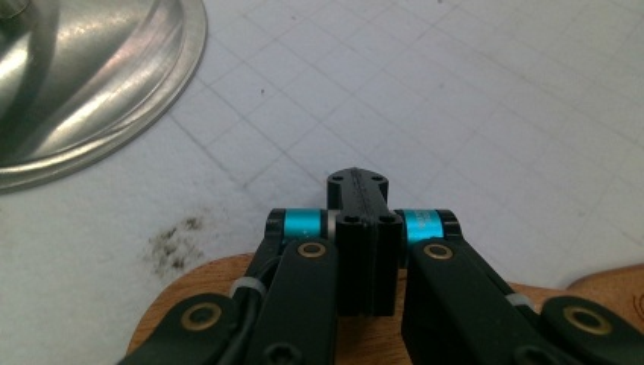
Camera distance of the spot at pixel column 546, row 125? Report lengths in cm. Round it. 13 cm
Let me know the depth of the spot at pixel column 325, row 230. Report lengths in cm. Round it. 7 cm
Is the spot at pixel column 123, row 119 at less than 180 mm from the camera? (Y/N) Y
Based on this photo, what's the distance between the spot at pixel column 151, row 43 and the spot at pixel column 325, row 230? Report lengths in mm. 121 mm
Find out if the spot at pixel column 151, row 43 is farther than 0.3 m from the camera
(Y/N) N
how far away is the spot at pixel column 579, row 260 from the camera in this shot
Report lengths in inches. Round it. 4 in
